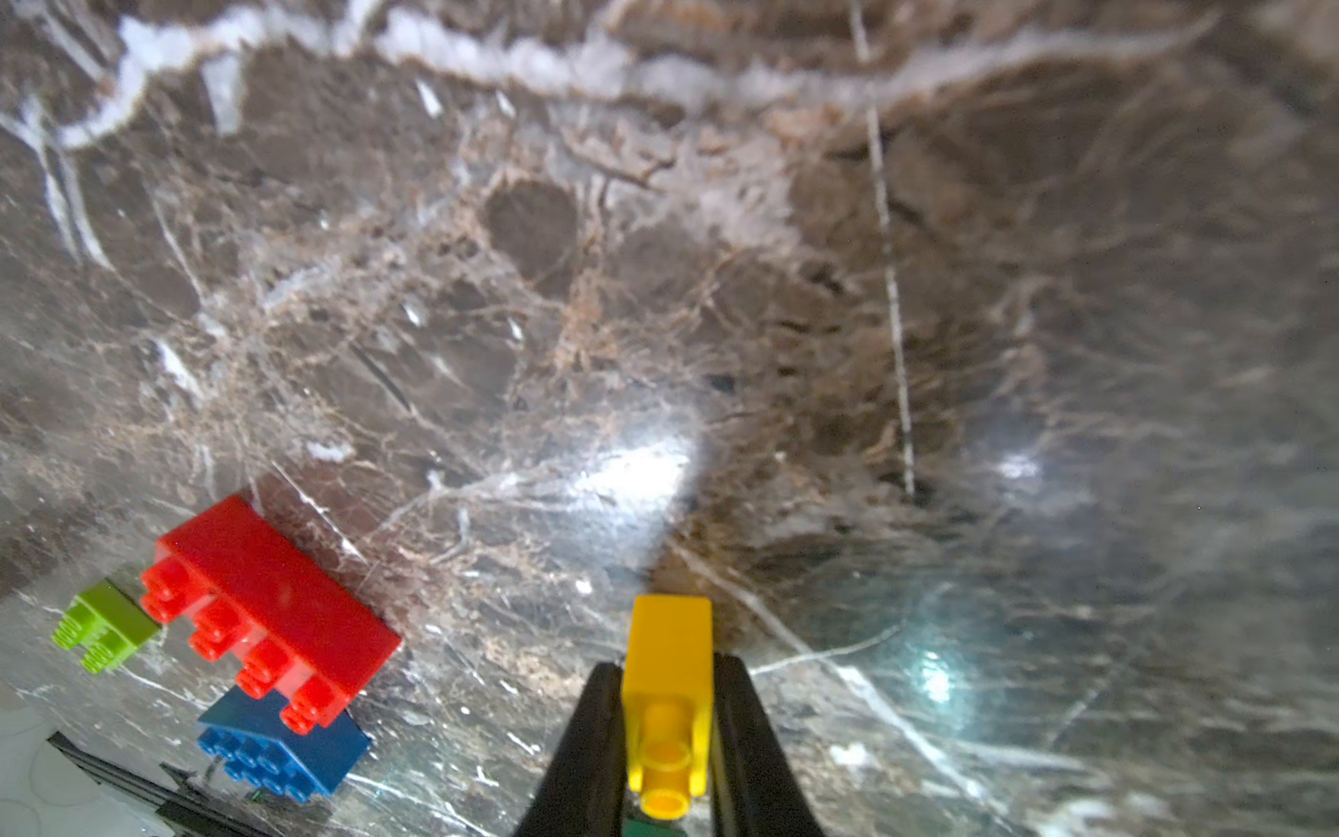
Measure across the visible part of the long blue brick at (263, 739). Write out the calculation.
Real size ≈ 6.5 cm
Opposite edges: (200, 722), (354, 765)
Size in the image = √((354 - 200)² + (765 - 722)²) = 160 px
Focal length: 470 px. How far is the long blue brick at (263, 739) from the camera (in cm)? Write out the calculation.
Depth = focal length × real size / size in the image = 470 × 6.5 / 160 = 19.1 cm
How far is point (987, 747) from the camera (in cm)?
9.1
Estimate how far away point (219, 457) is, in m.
0.13
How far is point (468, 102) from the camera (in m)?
0.07
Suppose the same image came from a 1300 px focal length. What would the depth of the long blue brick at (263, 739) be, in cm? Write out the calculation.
Depth = focal length × real size / size in the image = 1300 × 6.5 / 160 = 52.8 cm
